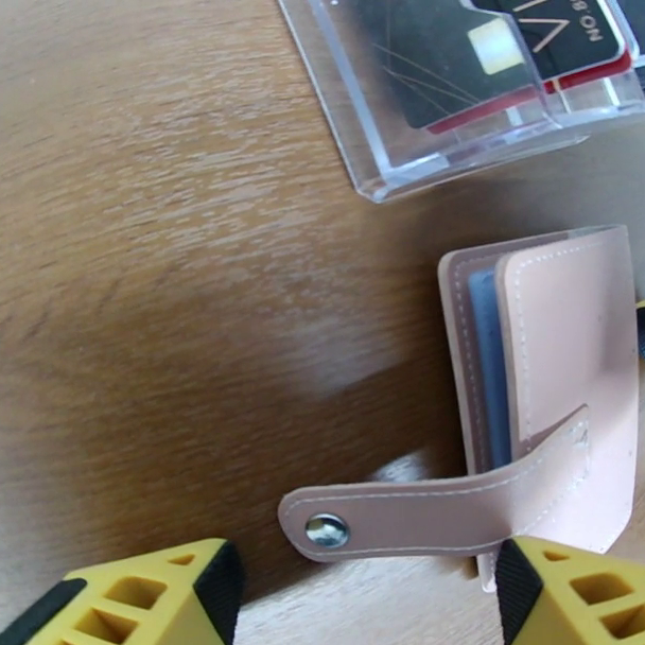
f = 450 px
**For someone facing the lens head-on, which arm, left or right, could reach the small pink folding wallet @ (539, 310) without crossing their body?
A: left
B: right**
A

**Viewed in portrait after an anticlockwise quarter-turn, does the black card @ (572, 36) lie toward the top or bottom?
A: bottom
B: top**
B

